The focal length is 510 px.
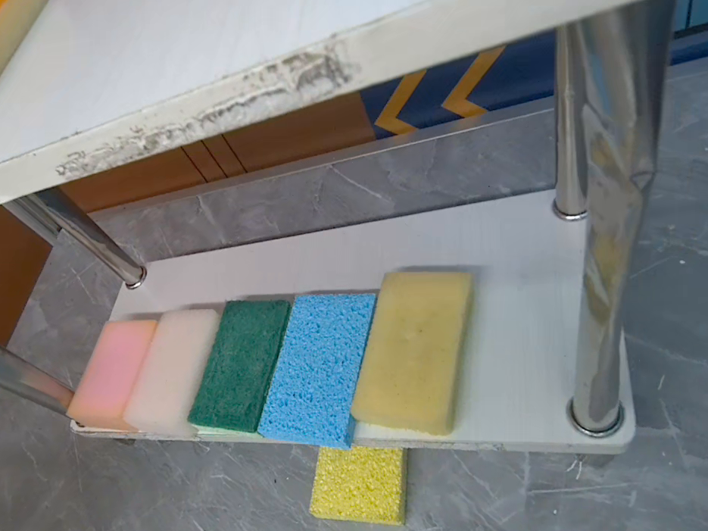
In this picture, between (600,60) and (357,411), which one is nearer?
(600,60)

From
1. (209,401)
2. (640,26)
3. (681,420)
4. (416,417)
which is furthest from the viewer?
(209,401)

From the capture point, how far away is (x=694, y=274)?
0.43 m

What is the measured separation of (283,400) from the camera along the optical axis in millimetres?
395

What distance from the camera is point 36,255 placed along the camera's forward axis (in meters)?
0.84

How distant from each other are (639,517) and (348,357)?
218 millimetres

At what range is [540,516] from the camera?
364 millimetres

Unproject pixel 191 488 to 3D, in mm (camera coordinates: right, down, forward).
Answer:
(-162, 208, 471)

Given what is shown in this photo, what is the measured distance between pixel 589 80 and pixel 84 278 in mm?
759

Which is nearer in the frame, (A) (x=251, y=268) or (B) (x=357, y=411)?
(B) (x=357, y=411)

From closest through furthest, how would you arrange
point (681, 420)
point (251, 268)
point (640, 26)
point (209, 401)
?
point (640, 26), point (681, 420), point (209, 401), point (251, 268)

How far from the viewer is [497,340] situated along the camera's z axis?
37.8 centimetres

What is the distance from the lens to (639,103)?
0.493 feet

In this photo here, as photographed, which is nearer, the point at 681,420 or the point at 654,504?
the point at 654,504

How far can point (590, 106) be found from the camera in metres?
0.16

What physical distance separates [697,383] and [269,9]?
38.0 cm

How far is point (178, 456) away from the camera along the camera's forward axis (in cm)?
49.9

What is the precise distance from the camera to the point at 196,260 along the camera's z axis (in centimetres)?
55.5

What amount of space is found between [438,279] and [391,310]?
0.04m

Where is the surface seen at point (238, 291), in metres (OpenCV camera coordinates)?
(-0.118, 0.026, 0.503)

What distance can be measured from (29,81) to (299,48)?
0.14 m

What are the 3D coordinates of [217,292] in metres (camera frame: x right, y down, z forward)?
(-0.143, 0.027, 0.515)

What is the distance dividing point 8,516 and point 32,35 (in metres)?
0.54
